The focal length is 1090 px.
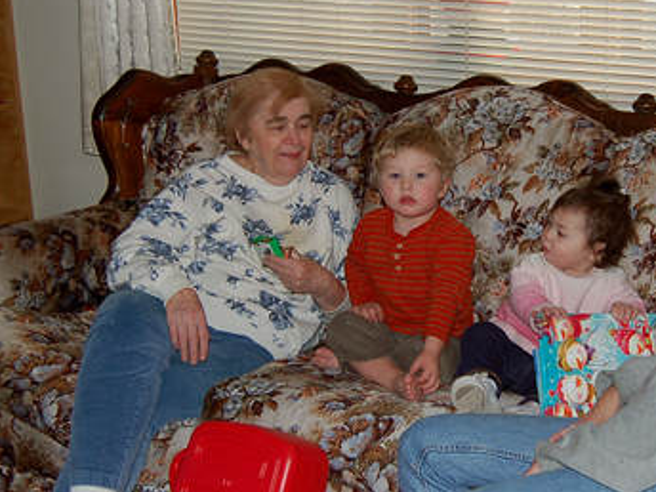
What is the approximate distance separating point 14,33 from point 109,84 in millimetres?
529

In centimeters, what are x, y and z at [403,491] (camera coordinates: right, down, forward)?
(14, 44, 195)

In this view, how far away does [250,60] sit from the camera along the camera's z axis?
354cm

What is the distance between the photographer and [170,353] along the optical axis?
2398 mm

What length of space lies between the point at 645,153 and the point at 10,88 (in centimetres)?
239

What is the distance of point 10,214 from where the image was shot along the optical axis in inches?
158

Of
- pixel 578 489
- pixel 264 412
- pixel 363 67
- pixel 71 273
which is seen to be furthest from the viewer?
pixel 363 67

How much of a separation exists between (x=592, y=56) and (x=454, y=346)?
102 centimetres

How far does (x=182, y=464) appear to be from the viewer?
2.06 m

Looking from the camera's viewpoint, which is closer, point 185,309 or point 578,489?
point 578,489

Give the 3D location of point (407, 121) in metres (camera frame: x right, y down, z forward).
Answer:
(0.20, -0.32, 2.75)

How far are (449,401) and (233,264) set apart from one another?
25.1 inches

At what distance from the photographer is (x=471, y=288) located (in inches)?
101

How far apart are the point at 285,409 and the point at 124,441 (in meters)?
0.31

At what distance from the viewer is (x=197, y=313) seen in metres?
2.40

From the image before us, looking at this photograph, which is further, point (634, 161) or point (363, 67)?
point (363, 67)

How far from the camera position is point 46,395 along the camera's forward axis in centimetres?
241

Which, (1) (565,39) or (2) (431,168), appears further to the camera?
(1) (565,39)

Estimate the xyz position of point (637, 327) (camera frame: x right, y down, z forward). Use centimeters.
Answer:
(64, 17, 219)

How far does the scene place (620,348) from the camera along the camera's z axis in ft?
7.01

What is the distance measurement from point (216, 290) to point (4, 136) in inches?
70.1

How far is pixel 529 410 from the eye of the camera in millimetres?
2214

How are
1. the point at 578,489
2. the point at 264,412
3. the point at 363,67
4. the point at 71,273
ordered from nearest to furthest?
the point at 578,489, the point at 264,412, the point at 71,273, the point at 363,67
